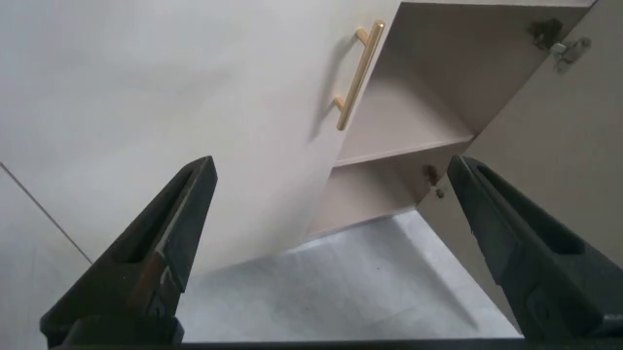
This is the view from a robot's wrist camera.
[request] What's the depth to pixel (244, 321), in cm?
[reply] 73.6cm
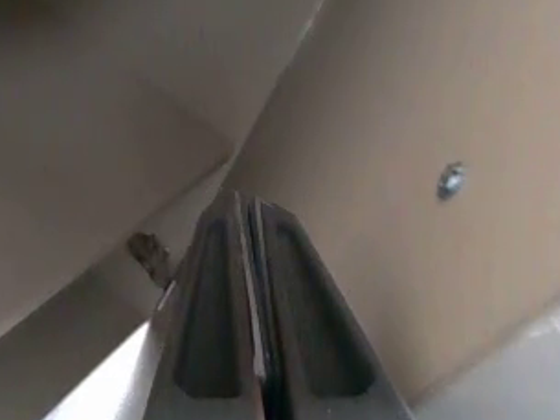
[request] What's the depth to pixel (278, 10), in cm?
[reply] 42.1cm
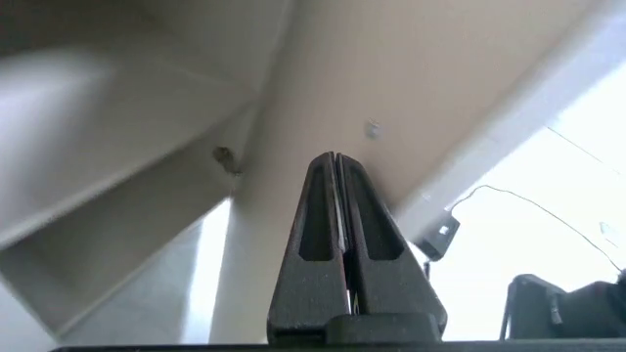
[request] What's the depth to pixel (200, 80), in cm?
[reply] 47.1cm
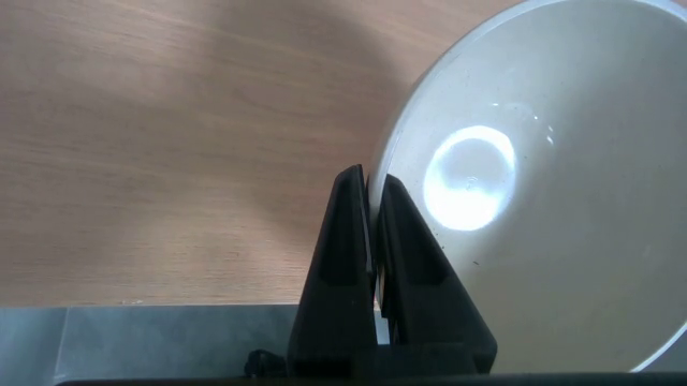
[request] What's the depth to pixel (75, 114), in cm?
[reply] 14.9cm
